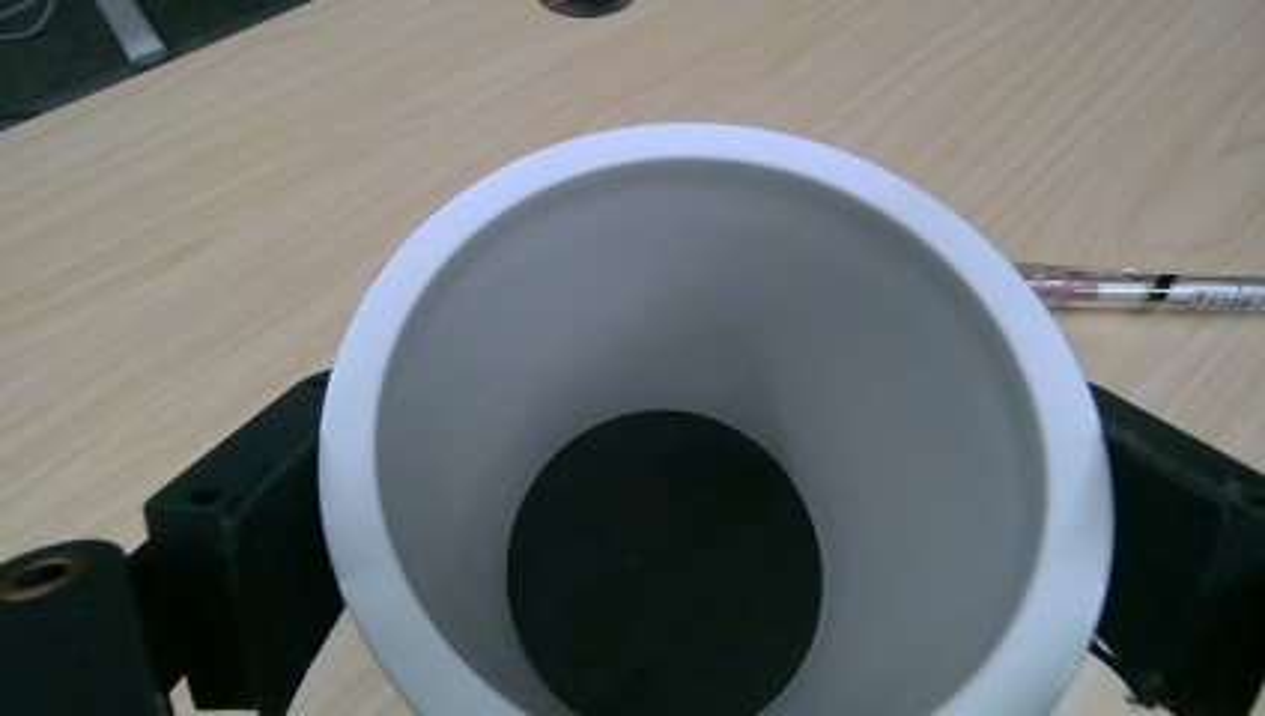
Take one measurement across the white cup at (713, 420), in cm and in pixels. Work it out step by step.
Physical span: about 8.8 cm
Opposite edges: (323, 420), (1096, 420)
Span in the image = 1096 - 323 = 773 px
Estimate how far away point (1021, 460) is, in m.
0.076
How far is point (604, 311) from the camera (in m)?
0.109
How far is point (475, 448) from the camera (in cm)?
10.3
